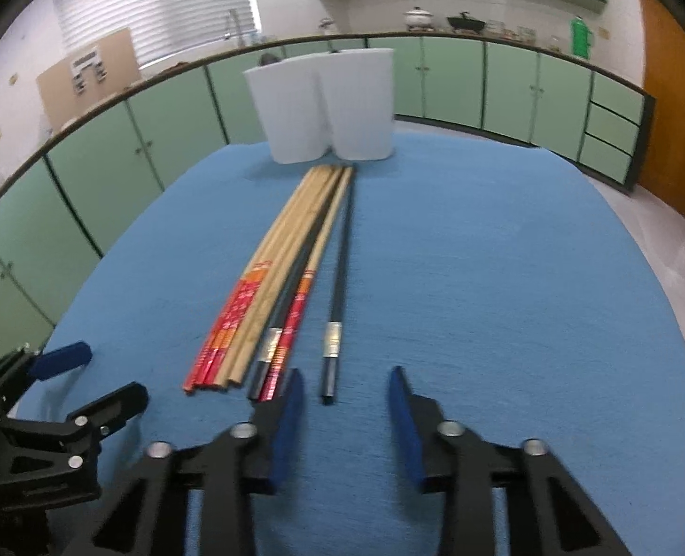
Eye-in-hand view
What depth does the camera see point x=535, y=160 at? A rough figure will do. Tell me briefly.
The distance between the lens and point x=535, y=160 is 28 cm.
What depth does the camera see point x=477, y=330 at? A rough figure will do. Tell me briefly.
The distance between the lens and point x=477, y=330 is 13 cm.
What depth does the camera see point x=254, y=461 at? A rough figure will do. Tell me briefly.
The distance between the lens and point x=254, y=461 is 6 cm.
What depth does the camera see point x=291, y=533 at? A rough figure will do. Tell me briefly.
The distance between the lens and point x=291, y=533 is 8 cm.
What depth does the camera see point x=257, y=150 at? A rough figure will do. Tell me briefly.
The distance between the lens and point x=257, y=150 is 38 cm.
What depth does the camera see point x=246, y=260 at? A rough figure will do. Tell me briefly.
The distance between the lens and point x=246, y=260 is 20 cm.
